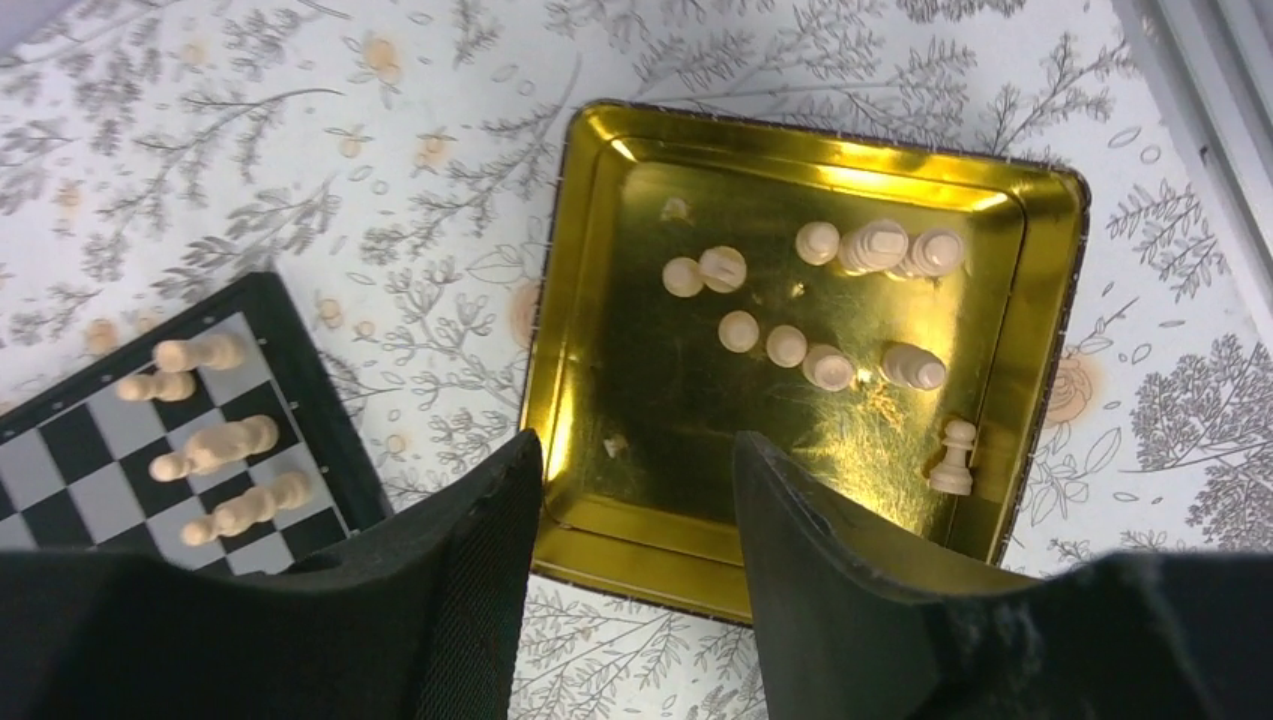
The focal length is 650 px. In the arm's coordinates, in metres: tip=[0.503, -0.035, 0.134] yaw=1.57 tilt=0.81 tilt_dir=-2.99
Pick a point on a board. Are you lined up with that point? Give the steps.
Board: at (81, 438)
Going straight down, the gripper lands at: (689, 387)
Offset right in the image ≈ -0.290 m
Offset up in the image ≈ -0.027 m
Image right, in the arm's axes = (cos(yaw), sin(yaw)) = (cos(1.57), sin(1.57)) = (0.001, 1.000)
Image up, in the arm's axes = (-sin(yaw), cos(yaw)) = (-1.000, 0.001)
Move = offset right * image right + offset up * image up = -0.290 * (0.001, 1.000) + (-0.027) * (-1.000, 0.001) = (0.027, -0.290) m
Target = tip + move = (0.503, -0.035) + (0.027, -0.290) = (0.530, -0.325) m
Length of the move = sqrt(0.027^2 + (-0.290)^2) = 0.291 m
Lined up (within 0.02 m)? 0.291 >= 0.02, so no
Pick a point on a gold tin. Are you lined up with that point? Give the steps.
Gold tin: at (686, 183)
Going straight down, the gripper lands at: (689, 387)
Offset right in the image ≈ -0.001 m
Offset up in the image ≈ 0.084 m
Image right, in the arm's axes = (cos(yaw), sin(yaw)) = (cos(1.57), sin(1.57)) = (0.001, 1.000)
Image up, in the arm's axes = (-sin(yaw), cos(yaw)) = (-1.000, 0.001)
Move = offset right * image right + offset up * image up = -0.001 * (0.001, 1.000) + 0.084 * (-1.000, 0.001) = (-0.084, -0.001) m
Target = tip + move = (0.503, -0.035) + (-0.084, -0.001) = (0.419, -0.036) m
Length of the move = sqrt((-0.084)^2 + (-0.001)^2) = 0.084 m
Lined up (within 0.02 m)? 0.084 >= 0.02, so no
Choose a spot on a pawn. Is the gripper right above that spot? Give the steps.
Pawn: at (947, 479)
Going straight down, the gripper lands at: (689, 387)
Offset right in the image ≈ 0.100 m
Offset up in the image ≈ -0.032 m
Image right, in the arm's axes = (cos(yaw), sin(yaw)) = (cos(1.57), sin(1.57)) = (0.001, 1.000)
Image up, in the arm's axes = (-sin(yaw), cos(yaw)) = (-1.000, 0.001)
Move = offset right * image right + offset up * image up = 0.100 * (0.001, 1.000) + (-0.032) * (-1.000, 0.001) = (0.032, 0.100) m
Target = tip + move = (0.503, -0.035) + (0.032, 0.100) = (0.535, 0.065) m
Length of the move = sqrt(0.032^2 + 0.100^2) = 0.105 m
Lined up (within 0.02 m)? 0.105 >= 0.02, so no
